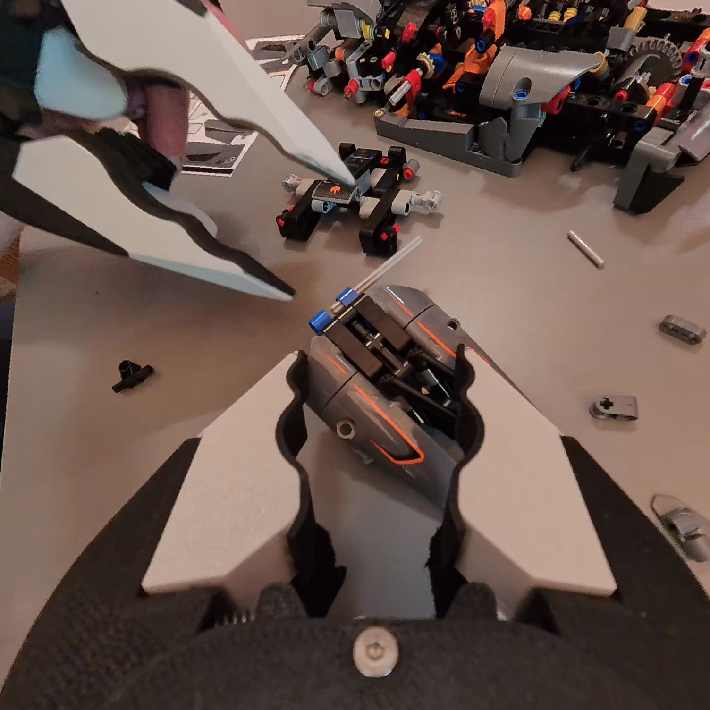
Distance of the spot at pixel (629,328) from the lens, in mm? It's about 155 mm away.
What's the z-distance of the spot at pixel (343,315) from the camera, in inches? The depth is 6.3 in.
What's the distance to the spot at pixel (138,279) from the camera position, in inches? The spot at pixel (138,279) sits about 10.5 in away.
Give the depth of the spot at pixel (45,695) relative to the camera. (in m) Approximately 0.047 m.
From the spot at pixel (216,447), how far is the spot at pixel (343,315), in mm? approx 86 mm
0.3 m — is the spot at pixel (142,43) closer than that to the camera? Yep.
